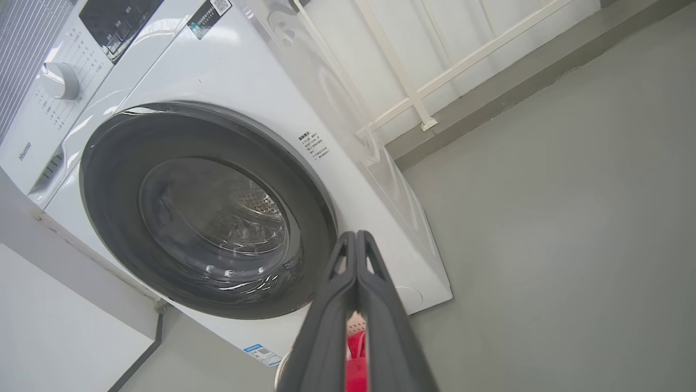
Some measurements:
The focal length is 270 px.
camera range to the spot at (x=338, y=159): 46 centimeters
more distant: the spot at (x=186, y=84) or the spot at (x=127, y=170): the spot at (x=127, y=170)
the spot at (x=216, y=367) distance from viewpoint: 113 centimeters
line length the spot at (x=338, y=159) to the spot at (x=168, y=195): 36 centimeters
